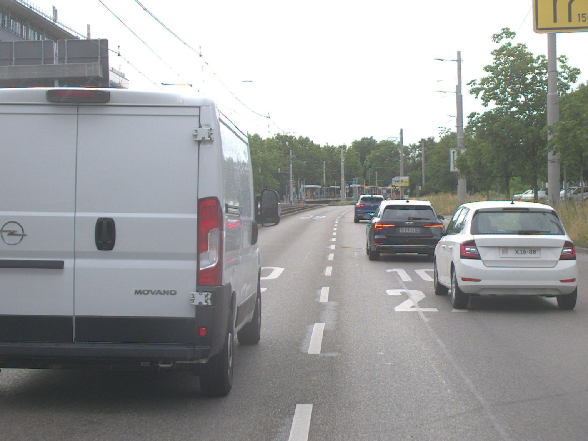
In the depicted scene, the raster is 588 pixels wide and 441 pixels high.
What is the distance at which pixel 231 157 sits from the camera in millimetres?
9313

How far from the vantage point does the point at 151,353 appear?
822 cm

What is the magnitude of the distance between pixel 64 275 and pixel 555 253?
9.46 metres

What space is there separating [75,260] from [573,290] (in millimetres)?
9652

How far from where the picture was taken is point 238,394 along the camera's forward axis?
32.5ft

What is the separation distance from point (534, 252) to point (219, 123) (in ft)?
28.4

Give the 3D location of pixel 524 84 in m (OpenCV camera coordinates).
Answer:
(9.48, -5.55, 54.15)

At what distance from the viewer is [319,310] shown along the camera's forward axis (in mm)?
16859

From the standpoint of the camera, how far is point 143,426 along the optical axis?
840 centimetres

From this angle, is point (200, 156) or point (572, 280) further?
point (572, 280)

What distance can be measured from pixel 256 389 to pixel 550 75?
152ft

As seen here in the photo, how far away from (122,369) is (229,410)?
43.3 inches

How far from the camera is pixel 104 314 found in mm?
8295

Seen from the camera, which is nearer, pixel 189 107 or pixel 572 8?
pixel 189 107

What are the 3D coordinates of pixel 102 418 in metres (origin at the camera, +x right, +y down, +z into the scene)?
(-1.26, 1.30, 8.71)

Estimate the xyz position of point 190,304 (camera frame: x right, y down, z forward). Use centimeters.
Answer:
(-64, 52, 823)

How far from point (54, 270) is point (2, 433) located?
1055mm

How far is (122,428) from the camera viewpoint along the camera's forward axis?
8455 millimetres

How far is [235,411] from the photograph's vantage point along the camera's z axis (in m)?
8.77

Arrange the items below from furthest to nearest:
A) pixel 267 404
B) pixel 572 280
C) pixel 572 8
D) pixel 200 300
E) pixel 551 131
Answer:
pixel 551 131, pixel 572 8, pixel 572 280, pixel 267 404, pixel 200 300

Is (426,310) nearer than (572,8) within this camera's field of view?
Yes

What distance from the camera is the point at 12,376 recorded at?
354 inches

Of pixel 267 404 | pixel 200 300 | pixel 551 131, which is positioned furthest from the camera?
pixel 551 131
